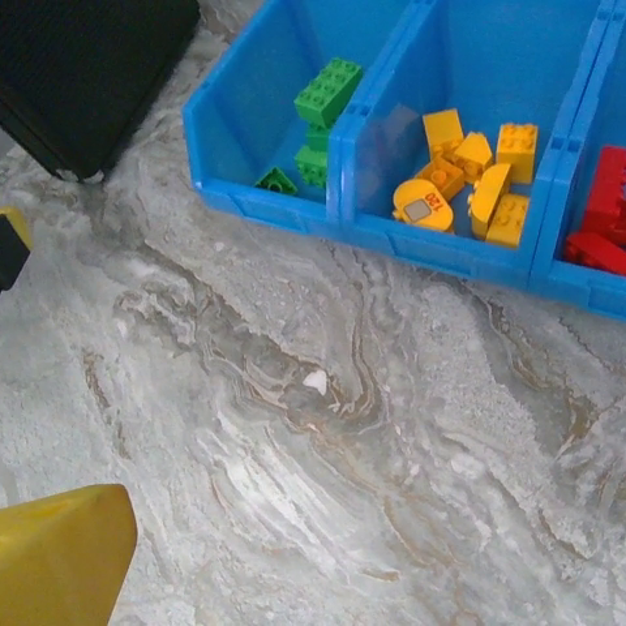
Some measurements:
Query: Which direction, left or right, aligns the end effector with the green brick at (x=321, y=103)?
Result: left
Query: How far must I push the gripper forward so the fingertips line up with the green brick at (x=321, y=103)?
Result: around 40.9cm
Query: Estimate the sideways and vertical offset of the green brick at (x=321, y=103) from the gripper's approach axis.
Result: 5.1cm to the left and 4.9cm up
